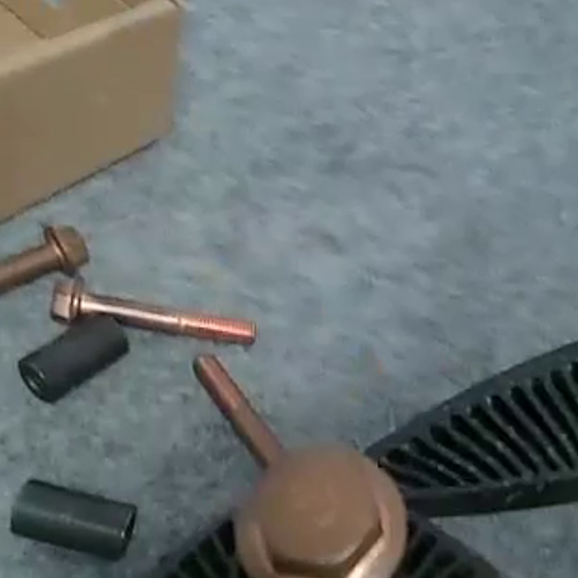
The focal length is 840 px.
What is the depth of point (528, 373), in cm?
14.1
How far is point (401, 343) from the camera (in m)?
0.354
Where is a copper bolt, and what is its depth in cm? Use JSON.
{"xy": [75, 302], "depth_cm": 30.4}
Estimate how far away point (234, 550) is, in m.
0.118
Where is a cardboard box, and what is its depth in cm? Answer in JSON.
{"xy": [27, 92], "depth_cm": 29.7}
